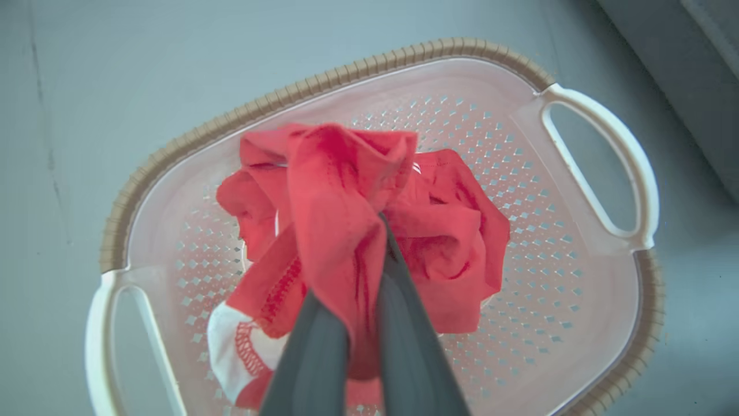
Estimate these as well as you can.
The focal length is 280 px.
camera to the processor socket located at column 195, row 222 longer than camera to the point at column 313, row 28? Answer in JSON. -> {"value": null}
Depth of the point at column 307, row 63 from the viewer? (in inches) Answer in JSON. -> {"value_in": 14.3}
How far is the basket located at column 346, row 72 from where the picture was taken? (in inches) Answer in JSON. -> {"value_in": 7.0}
